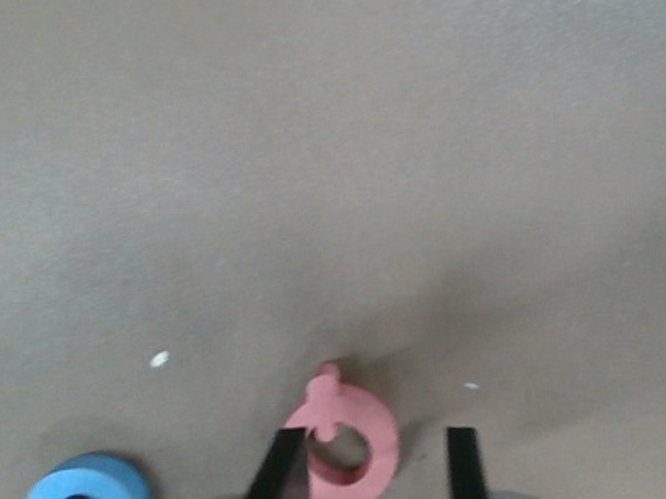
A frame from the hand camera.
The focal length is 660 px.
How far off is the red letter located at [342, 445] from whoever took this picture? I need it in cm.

Somewhere near 17.7 cm.

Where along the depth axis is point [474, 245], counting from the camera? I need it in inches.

It's 6.7 in away.

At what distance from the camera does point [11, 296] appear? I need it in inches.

Roughly 7.6 in from the viewpoint.

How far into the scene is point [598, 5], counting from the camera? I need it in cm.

About 15.5 cm from the camera.

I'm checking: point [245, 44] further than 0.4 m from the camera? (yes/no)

No

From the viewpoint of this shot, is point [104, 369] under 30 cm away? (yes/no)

Yes

